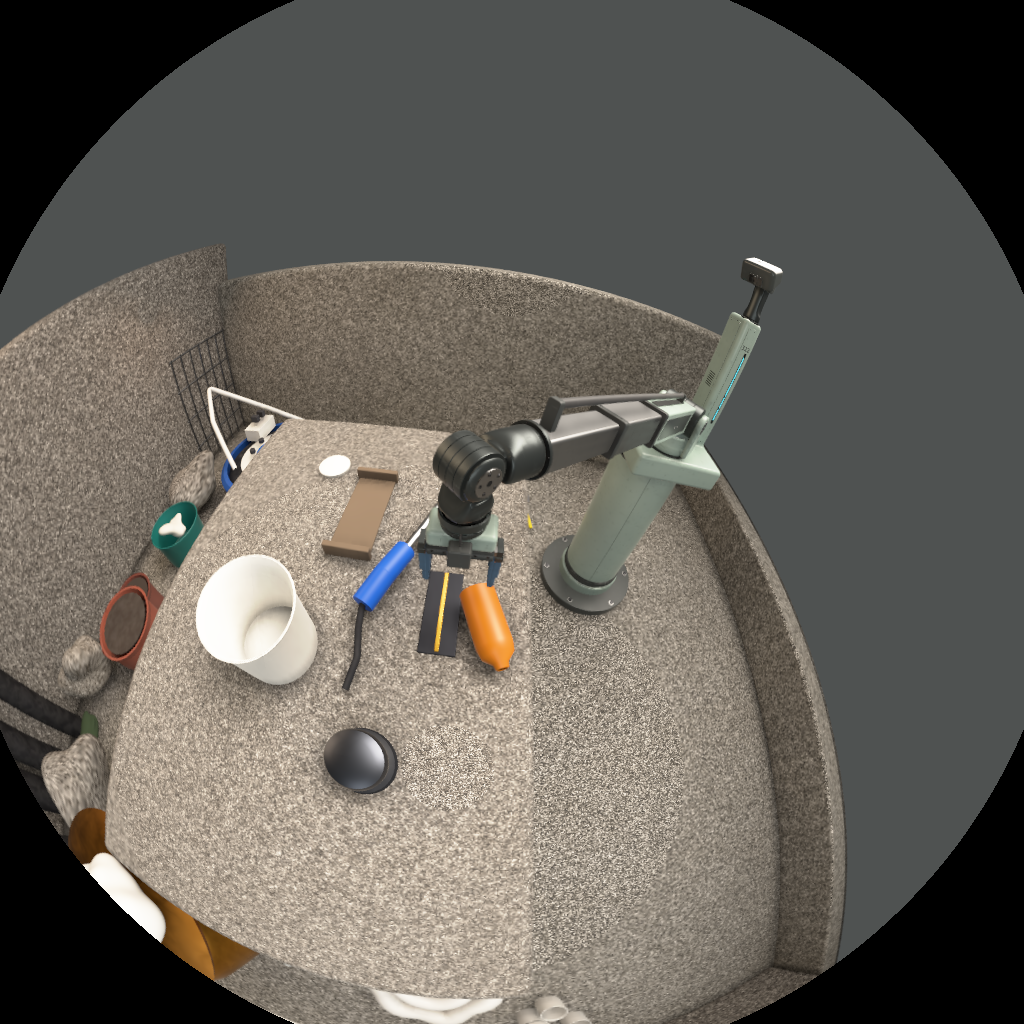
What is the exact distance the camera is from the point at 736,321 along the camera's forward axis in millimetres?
804

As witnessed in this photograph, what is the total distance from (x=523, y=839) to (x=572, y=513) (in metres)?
1.781

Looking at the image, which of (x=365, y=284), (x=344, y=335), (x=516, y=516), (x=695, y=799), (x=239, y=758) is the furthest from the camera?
(x=344, y=335)

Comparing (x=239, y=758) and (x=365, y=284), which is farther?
(x=365, y=284)

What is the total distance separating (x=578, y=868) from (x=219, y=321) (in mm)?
3575

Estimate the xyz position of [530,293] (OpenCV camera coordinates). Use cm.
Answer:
(10.2, -120.1, 157.3)

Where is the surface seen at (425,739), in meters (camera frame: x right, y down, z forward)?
(-0.139, 0.365, 0.440)

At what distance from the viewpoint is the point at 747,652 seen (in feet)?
4.768

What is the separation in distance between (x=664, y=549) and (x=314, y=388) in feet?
8.432

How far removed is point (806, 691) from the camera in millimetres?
977

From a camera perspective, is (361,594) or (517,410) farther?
(517,410)

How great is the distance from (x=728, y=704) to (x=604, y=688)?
2.380 feet

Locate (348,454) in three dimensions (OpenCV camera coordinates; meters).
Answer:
(-0.469, -0.165, 0.875)

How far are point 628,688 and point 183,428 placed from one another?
298.0cm

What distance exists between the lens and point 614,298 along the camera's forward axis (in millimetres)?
1574

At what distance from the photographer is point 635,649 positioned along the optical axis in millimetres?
1439

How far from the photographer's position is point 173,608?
1.451ft

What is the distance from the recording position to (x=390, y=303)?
158.5 centimetres

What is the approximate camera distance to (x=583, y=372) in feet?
6.289

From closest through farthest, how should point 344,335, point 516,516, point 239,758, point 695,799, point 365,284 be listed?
point 239,758, point 516,516, point 695,799, point 365,284, point 344,335

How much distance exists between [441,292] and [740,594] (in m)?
2.441

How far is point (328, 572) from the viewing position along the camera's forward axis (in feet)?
2.017
